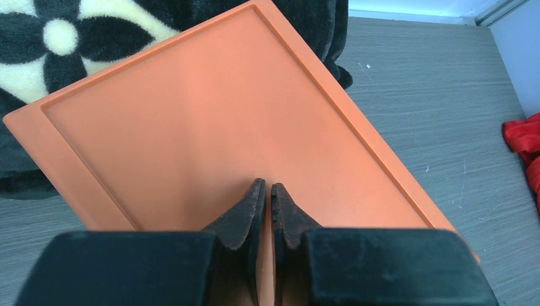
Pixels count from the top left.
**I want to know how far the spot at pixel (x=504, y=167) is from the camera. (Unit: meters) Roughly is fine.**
0.54 metres.

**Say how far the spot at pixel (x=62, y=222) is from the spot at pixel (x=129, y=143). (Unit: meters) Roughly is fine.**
0.24 metres.

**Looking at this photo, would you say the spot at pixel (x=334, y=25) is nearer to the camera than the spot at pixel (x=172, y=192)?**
No.

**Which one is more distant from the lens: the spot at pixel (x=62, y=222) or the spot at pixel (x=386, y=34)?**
The spot at pixel (x=386, y=34).

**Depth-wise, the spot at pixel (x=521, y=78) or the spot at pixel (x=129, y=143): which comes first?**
The spot at pixel (x=129, y=143).

